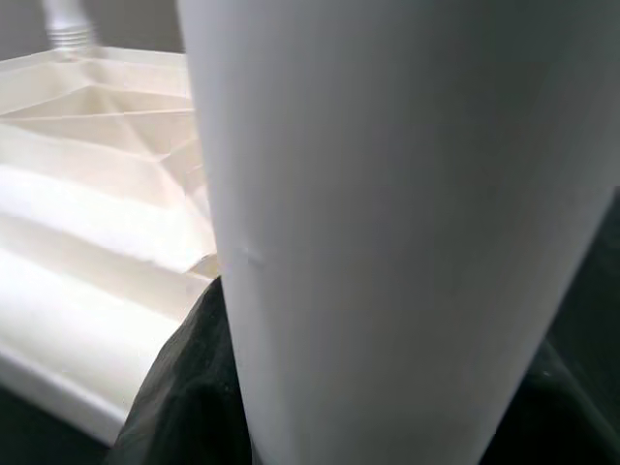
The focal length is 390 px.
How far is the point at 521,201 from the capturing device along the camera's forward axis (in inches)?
2.03

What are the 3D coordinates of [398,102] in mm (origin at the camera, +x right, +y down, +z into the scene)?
(10, -14, 45)

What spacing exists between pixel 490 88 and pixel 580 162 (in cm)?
1.7

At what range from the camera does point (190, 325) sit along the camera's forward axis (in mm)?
66

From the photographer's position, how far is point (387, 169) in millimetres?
48

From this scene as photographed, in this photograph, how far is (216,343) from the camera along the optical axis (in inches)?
2.49

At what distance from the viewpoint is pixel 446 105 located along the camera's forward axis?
4.5cm

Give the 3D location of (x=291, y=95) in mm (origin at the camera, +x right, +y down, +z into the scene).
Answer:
(-2, -16, 48)

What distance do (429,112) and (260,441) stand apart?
54 millimetres

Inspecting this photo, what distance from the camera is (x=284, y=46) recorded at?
0.152 ft

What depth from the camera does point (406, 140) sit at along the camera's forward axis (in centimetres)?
4.6

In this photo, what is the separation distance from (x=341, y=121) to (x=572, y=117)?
0.027 m

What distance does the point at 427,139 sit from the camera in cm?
4.6

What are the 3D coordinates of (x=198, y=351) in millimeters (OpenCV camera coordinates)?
(-17, 19, 62)

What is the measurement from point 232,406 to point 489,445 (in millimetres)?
40

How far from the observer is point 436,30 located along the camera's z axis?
0.042m
